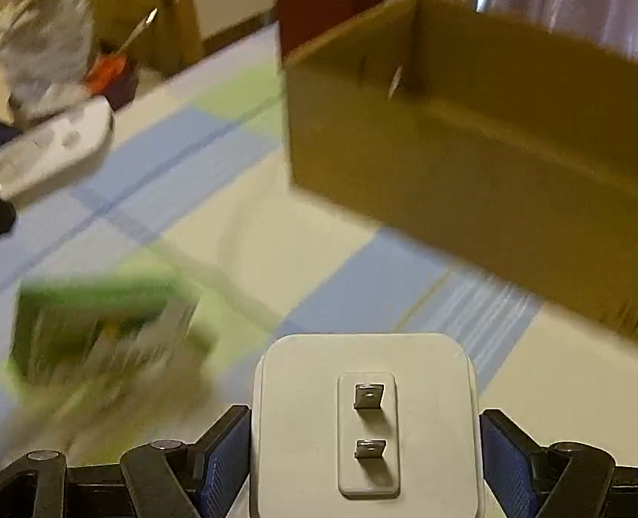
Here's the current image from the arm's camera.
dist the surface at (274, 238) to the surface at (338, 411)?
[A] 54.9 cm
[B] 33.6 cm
B
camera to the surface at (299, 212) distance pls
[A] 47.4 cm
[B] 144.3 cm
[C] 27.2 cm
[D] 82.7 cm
A
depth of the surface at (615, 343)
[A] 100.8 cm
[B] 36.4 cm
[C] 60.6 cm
B
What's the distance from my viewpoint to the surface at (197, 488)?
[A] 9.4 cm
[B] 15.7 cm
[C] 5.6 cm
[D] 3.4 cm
A
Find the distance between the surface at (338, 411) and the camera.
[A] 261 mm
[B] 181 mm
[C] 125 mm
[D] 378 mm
C
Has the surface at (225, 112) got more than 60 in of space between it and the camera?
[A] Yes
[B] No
B
